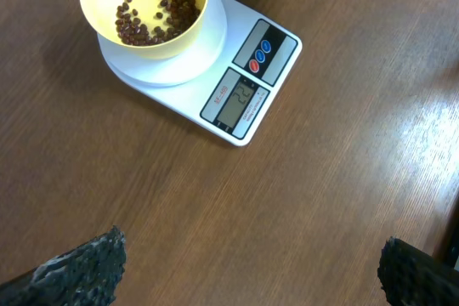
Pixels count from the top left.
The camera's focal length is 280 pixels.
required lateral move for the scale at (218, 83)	Left.
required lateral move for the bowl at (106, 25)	Left.
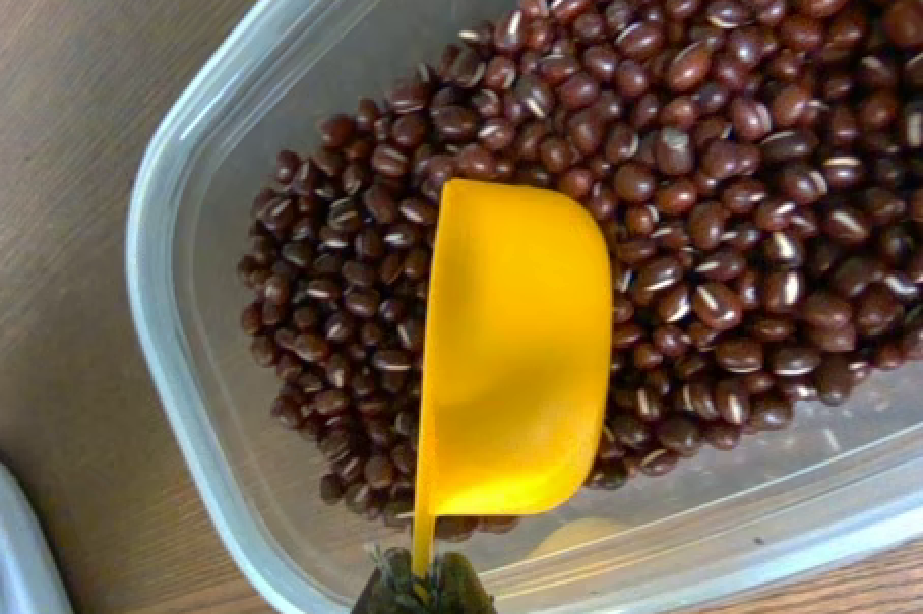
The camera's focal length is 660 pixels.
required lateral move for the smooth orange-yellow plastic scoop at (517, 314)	Right.
